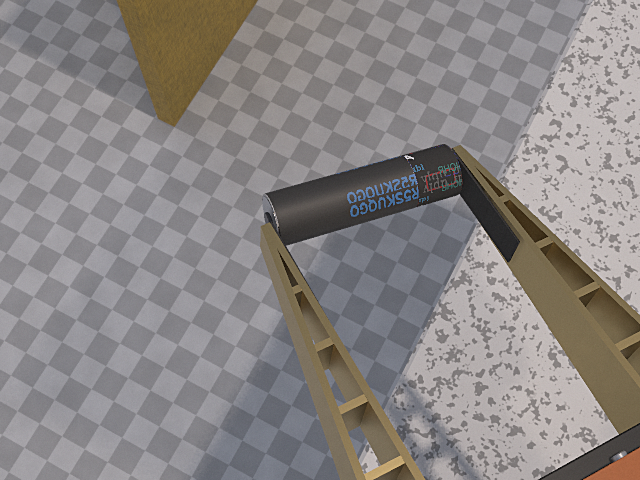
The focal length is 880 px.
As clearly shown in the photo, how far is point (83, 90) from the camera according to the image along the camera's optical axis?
1.44 meters

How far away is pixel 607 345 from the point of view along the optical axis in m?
0.26

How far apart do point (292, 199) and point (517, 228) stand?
0.237 ft

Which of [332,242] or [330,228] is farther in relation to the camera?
[332,242]

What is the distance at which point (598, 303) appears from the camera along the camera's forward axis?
0.905 ft

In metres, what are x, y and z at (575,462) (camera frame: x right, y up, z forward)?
(0.070, -0.061, 0.242)

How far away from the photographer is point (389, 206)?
28.9cm

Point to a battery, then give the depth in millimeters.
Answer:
(363, 194), 285 millimeters

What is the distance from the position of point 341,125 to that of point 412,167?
3.742 ft

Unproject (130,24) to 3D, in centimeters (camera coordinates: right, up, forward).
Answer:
(-24.9, 28.4, 116.4)

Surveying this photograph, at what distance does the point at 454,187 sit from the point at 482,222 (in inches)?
0.61

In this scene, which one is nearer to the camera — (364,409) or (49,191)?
(364,409)

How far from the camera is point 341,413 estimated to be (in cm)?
24.4

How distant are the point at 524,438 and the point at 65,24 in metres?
1.29

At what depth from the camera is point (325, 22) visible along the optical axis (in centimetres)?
148.8

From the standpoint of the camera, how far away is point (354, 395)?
257 mm

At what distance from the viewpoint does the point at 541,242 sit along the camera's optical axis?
279mm

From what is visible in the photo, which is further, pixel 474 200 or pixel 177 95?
pixel 177 95
